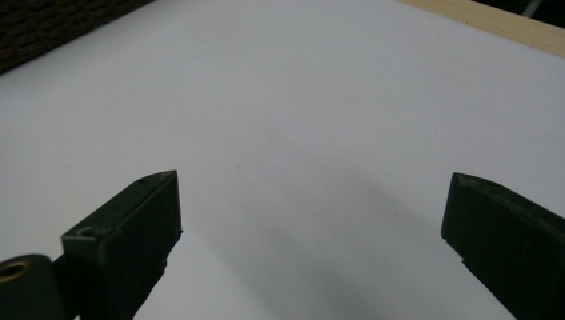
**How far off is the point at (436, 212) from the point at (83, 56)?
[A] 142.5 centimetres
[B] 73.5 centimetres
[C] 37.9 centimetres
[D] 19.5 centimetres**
[C]

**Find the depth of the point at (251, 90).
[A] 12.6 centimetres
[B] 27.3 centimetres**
[B]

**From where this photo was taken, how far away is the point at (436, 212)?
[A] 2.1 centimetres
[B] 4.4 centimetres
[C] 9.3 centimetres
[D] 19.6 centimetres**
[D]

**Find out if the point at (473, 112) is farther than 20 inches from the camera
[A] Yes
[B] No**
[B]

